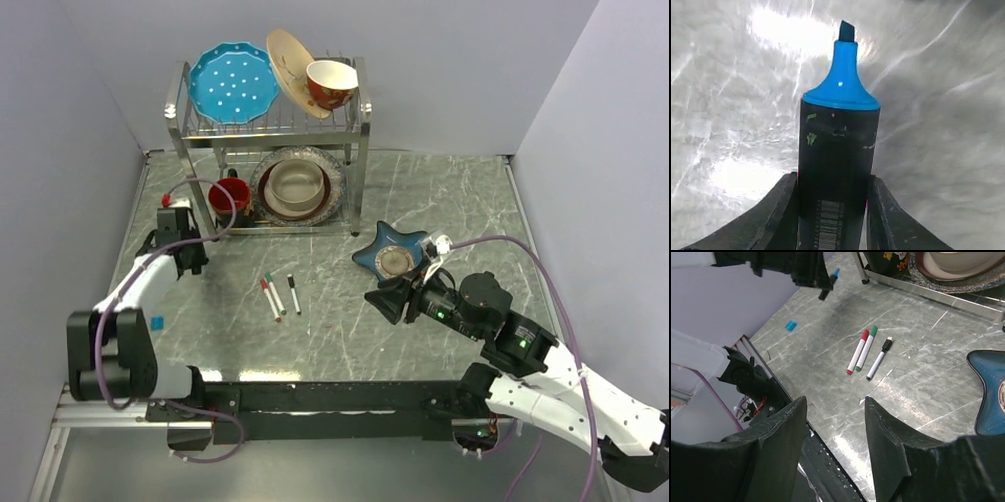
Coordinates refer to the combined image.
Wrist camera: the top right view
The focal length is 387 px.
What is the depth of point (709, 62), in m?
0.211
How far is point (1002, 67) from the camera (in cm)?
21.5
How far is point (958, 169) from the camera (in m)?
0.223
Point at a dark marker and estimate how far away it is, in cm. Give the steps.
Pixel: (836, 195)
Endpoints: (799, 146), (872, 156)
Size in pixels = √((872 − 799)² + (156 − 146)²) = 74 px
True size ≈ 2.6 cm
Distance = focal length × true size ÷ size in pixels = 387 × 2.6 ÷ 74 = 13.6 cm
